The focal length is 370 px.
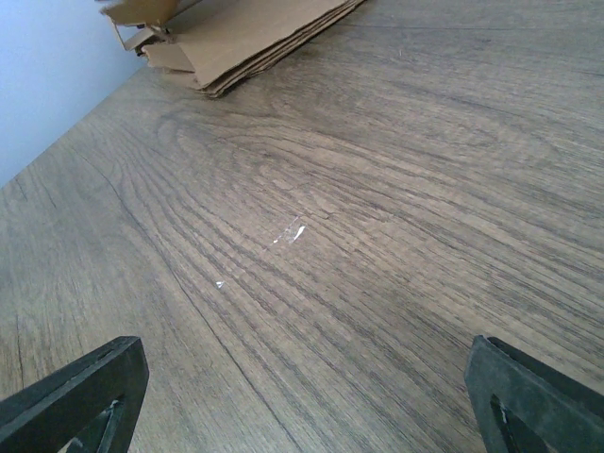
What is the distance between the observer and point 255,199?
0.282 metres

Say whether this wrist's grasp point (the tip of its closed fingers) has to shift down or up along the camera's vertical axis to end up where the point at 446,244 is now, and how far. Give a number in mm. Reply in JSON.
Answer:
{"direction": "up", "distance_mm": 25}

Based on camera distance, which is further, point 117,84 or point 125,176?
point 117,84

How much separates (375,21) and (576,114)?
0.737ft

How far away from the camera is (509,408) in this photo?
2.98 inches

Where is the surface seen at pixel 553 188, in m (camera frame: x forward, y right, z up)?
(0.188, 0.130, 0.020)

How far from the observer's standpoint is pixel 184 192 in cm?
32.9

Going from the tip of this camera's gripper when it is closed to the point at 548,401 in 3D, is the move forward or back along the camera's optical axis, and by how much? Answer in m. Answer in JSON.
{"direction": "back", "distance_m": 0.031}

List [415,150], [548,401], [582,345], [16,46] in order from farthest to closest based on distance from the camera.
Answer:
1. [16,46]
2. [415,150]
3. [582,345]
4. [548,401]

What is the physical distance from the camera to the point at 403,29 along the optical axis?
0.332 m

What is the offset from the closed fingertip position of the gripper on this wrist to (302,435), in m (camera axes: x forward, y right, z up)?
(0.075, -0.001, -0.063)

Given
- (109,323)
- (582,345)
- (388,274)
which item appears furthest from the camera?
(109,323)

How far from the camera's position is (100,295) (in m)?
0.296

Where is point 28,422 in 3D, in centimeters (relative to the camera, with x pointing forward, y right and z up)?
(5.7, -4.2, -3.0)

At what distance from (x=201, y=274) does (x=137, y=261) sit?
2.97 inches

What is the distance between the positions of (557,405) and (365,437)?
4.56 inches

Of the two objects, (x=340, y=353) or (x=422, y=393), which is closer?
(x=422, y=393)

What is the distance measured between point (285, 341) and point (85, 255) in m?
0.240

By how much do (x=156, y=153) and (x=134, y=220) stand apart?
0.306 ft

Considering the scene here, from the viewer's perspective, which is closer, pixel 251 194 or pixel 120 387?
pixel 120 387

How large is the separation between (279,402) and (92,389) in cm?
12.9

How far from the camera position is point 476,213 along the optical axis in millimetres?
198

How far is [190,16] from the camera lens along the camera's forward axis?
0.504 m

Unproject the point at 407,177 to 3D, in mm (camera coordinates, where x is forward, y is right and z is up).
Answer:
(232, 68, 31)

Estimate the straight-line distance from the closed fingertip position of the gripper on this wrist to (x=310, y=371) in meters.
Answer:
0.100

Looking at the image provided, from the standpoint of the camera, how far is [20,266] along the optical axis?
1.255 ft

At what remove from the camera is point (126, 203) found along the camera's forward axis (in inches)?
14.29
